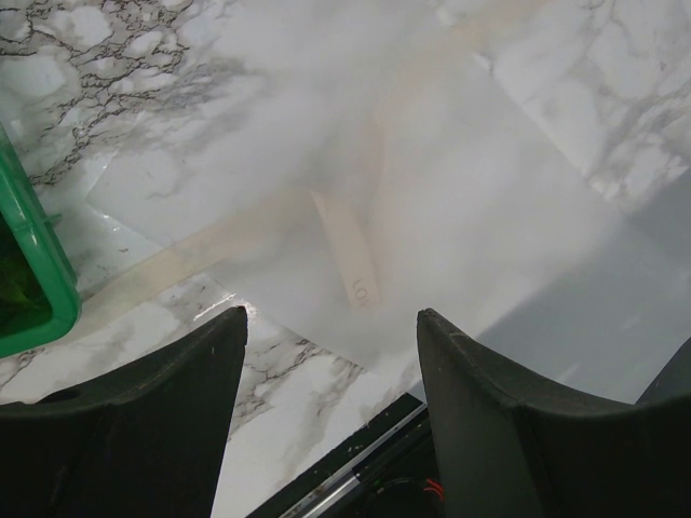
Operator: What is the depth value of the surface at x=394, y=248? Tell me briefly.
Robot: It's 346 millimetres away.
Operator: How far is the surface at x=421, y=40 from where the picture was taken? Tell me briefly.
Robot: It's about 315 millimetres away.
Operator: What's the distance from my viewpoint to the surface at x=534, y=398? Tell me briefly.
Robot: I'd say 72 millimetres.
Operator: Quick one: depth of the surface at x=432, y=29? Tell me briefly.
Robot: 316 millimetres or so.
